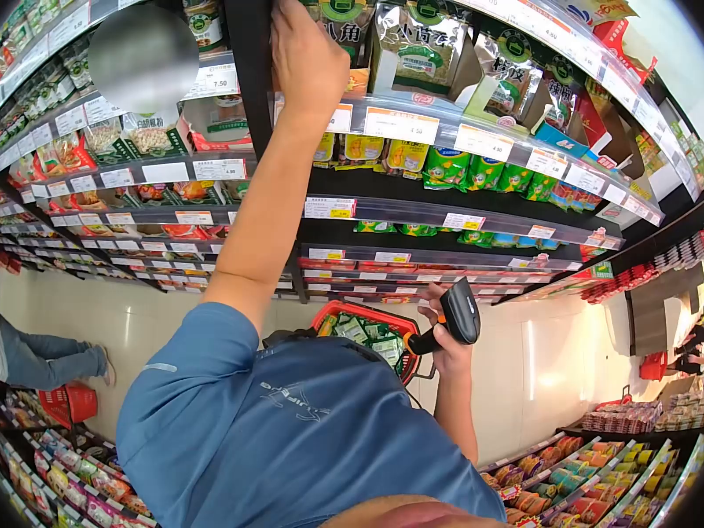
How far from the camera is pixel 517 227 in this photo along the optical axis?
2.451ft

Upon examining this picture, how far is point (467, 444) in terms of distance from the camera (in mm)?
369

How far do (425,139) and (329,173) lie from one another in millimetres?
260

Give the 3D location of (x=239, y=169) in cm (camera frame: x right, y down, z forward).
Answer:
(-17.8, -14.9, 38.4)

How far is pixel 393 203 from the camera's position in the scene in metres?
0.521

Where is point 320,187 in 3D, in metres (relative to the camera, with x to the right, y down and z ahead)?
(-0.065, -0.160, 0.553)

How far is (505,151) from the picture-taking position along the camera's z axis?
328 mm

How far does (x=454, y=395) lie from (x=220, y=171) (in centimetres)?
53.0

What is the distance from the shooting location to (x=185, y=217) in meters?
0.528

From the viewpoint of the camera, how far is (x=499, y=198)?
0.611 meters

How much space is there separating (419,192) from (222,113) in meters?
0.438

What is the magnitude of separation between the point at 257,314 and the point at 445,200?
51.2 centimetres

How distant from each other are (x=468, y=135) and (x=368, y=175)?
0.887 ft

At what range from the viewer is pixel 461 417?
38.1 cm

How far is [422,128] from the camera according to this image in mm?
310

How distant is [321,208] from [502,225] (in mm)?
570

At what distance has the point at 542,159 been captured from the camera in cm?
32.8

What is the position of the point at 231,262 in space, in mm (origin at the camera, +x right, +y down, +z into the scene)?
(-139, -1, 292)
